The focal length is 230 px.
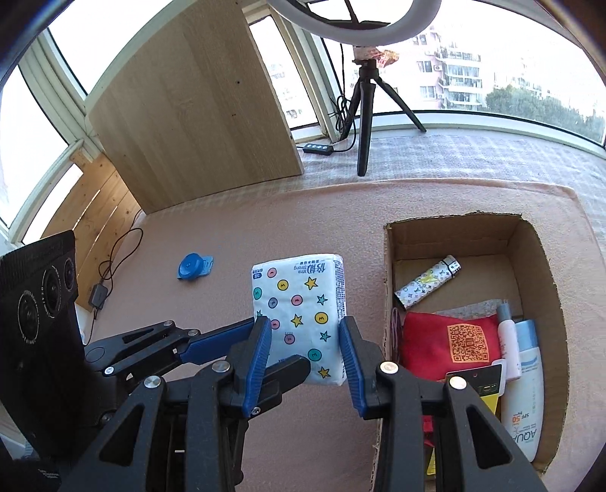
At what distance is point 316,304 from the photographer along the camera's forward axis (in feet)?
0.396

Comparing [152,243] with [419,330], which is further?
[152,243]

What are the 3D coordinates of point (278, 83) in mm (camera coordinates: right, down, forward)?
(-54, -386, 389)

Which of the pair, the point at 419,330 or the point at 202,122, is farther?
the point at 202,122

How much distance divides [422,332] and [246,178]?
0.420m

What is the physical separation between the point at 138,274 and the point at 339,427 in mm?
525

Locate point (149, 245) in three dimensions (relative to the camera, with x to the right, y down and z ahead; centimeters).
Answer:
(-39.3, -4.5, 50.1)

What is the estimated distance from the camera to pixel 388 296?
179 mm

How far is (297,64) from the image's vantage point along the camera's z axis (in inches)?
12.40

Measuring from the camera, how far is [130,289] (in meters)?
0.440

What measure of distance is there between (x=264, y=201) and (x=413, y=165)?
269mm

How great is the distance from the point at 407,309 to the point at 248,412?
0.619 feet

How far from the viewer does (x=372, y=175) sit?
353 mm

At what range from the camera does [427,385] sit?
0.219ft

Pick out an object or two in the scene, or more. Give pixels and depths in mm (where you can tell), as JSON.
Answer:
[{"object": "blue round gadget", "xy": [194, 267], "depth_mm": 354}, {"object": "small pink bottle", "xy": [508, 348]}, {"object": "patterned lighter", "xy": [428, 282], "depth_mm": 213}, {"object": "cardboard box", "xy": [530, 242]}, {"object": "bench", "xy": [235, 235], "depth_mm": 387}, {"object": "red pouch", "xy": [436, 341], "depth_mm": 163}]

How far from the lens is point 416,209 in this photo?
28.5 centimetres

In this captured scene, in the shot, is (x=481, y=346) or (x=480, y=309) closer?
(x=481, y=346)

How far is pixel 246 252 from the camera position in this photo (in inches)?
13.91
